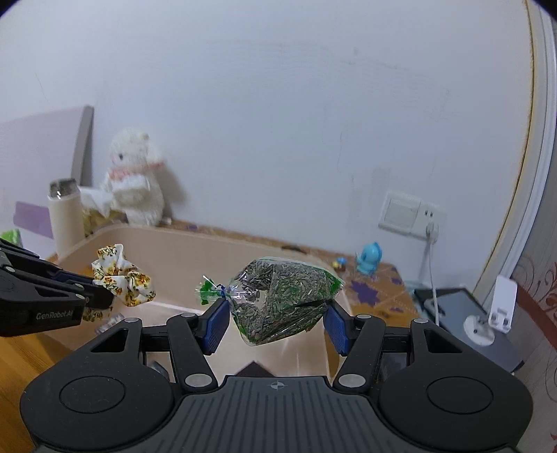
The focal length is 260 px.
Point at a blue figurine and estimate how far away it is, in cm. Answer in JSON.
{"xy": [371, 258], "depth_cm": 52.8}
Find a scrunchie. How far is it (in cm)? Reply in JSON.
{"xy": [122, 279], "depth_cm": 19.3}
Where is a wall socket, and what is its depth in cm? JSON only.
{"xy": [411, 213], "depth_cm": 56.0}
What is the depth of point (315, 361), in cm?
26.9
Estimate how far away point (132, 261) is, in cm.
32.4
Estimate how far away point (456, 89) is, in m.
0.417
